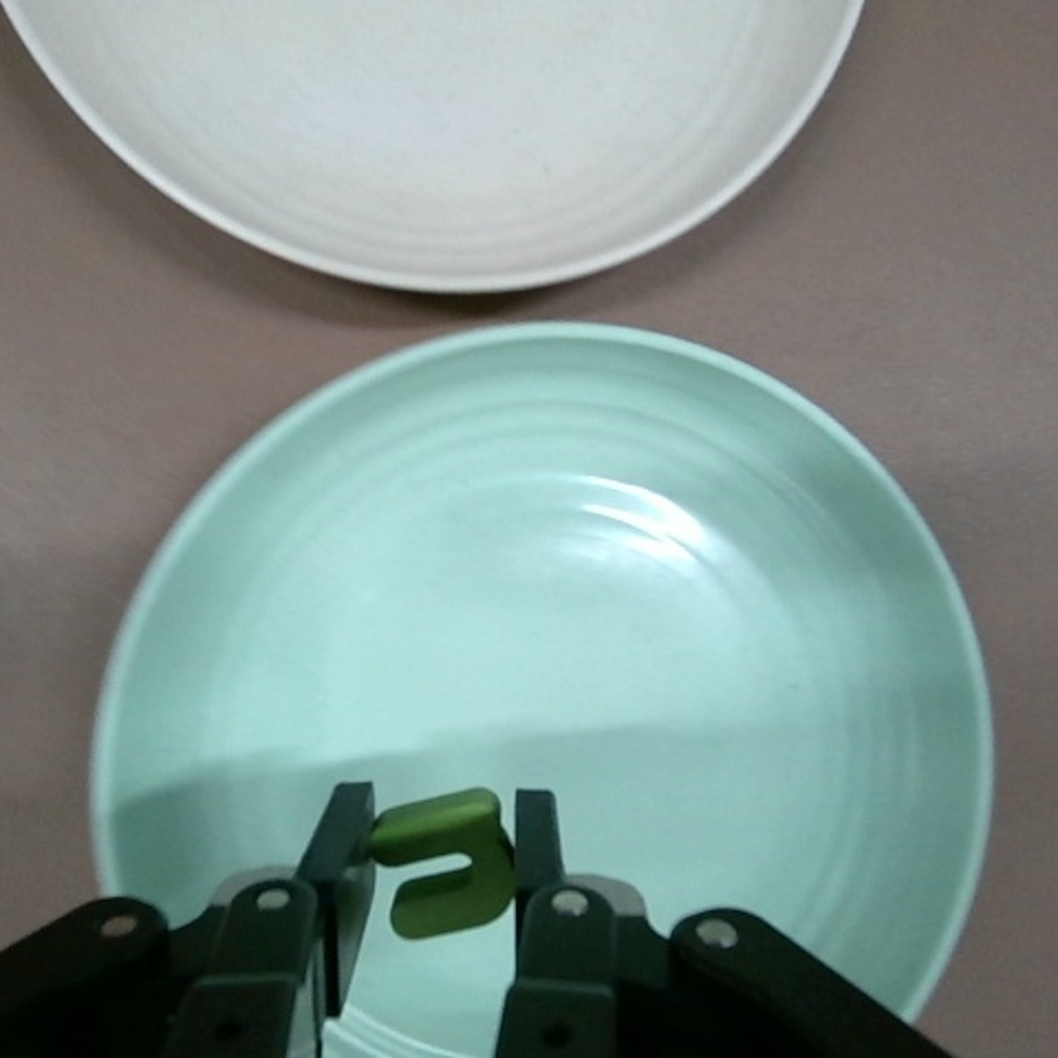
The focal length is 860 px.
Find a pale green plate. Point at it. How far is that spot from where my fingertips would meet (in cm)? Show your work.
Where the fingertips would meet: pixel (442, 861), depth ≈ 16.4 cm
Pale green plate: pixel (574, 560), depth ≈ 20.6 cm
Ahead = object depth − fingertip depth = 20.6 − 16.4 = 4.2 cm
Right of the fingertips ≈ 2.9 cm
Down from the fingertips ≈ -5.7 cm
Total distance = √(ahead² + right² + down²) = √(4.2² + 2.9² + (-5.7)²) = 7.7 cm
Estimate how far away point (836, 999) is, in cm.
9.7
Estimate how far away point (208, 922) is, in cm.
12.2
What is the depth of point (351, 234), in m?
0.192
